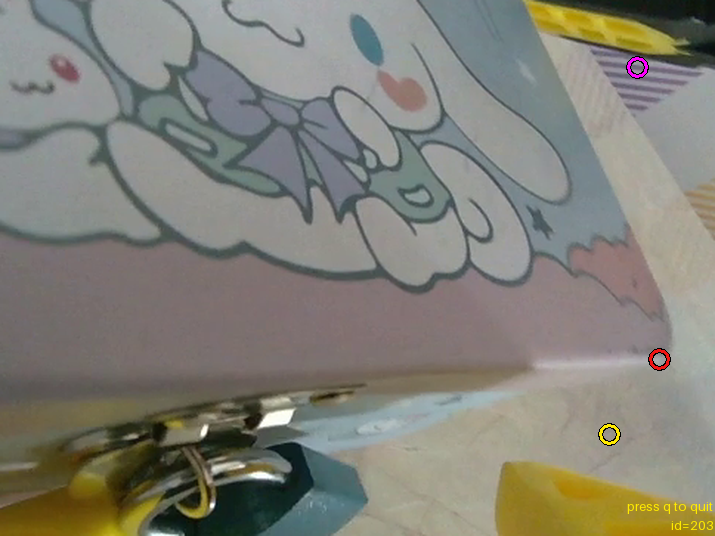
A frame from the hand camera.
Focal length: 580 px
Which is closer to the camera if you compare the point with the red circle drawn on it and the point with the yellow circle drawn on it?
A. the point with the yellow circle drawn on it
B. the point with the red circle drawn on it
B. the point with the red circle drawn on it
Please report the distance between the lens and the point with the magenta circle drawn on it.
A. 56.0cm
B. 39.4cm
A. 56.0cm
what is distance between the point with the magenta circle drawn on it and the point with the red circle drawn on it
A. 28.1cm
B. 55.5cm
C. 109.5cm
B. 55.5cm
